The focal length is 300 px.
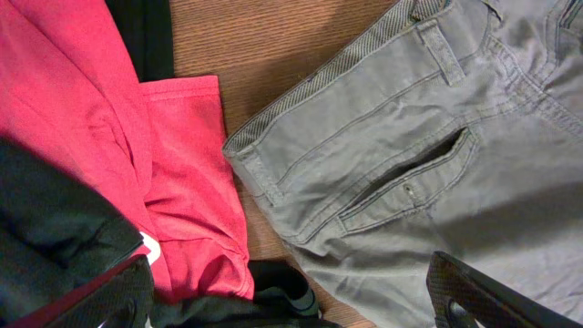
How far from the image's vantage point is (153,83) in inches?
8.71

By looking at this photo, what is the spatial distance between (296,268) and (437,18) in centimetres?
22.1

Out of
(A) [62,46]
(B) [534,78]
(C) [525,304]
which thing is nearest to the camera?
(C) [525,304]

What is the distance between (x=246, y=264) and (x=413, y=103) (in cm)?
18.5

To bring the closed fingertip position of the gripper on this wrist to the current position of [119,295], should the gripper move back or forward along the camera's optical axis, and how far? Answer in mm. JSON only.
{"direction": "back", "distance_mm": 18}

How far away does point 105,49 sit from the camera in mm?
208

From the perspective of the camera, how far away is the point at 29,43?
0.658ft

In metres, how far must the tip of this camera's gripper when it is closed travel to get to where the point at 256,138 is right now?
0.122

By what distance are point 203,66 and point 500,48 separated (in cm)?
23.1

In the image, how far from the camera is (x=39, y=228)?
0.196 m

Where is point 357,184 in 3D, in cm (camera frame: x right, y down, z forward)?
(5.1, 1.5, 23.2)

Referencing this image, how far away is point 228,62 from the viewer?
23.0cm

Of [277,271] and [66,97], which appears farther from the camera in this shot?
[277,271]

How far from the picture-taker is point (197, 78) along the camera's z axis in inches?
8.92

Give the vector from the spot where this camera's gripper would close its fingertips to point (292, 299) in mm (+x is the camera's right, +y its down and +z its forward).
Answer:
(1, 78, 150)

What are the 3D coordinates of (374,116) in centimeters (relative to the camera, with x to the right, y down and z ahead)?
(6.1, -3.6, 21.8)

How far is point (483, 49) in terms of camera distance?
22.2cm

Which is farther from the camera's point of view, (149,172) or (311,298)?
(311,298)

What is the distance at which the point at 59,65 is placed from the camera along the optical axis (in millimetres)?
203

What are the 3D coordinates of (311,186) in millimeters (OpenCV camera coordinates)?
(15, 16, 225)

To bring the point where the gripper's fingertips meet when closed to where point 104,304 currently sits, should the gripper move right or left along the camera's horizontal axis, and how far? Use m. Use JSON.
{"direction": "left", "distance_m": 0.045}

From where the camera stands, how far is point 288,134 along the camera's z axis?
208 millimetres

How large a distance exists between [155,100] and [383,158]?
18.1cm

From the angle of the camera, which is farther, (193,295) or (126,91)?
(193,295)

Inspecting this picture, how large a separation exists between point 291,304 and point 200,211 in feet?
0.355

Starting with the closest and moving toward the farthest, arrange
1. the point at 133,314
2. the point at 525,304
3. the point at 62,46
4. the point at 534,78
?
1. the point at 525,304
2. the point at 133,314
3. the point at 62,46
4. the point at 534,78

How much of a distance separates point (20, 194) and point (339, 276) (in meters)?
0.234
